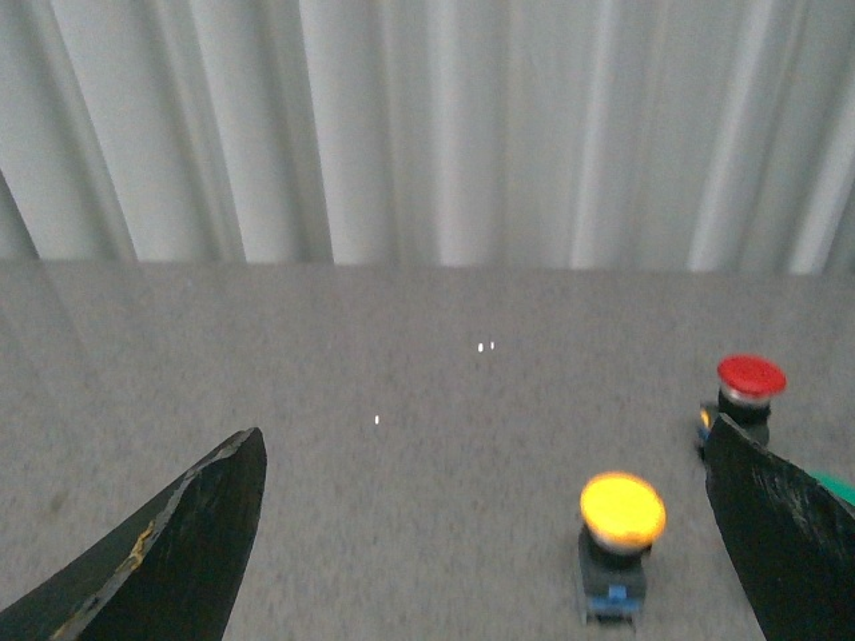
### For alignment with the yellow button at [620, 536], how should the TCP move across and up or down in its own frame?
7.7 centimetres right, 13.5 centimetres down.

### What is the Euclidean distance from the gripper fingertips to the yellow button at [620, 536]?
~17.6 centimetres.

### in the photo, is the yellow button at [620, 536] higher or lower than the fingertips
Lower.

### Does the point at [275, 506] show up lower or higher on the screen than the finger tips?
Lower.

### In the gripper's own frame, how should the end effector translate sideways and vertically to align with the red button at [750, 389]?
18.4 centimetres right, 12.4 centimetres down.

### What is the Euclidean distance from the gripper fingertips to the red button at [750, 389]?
~28.5 centimetres.

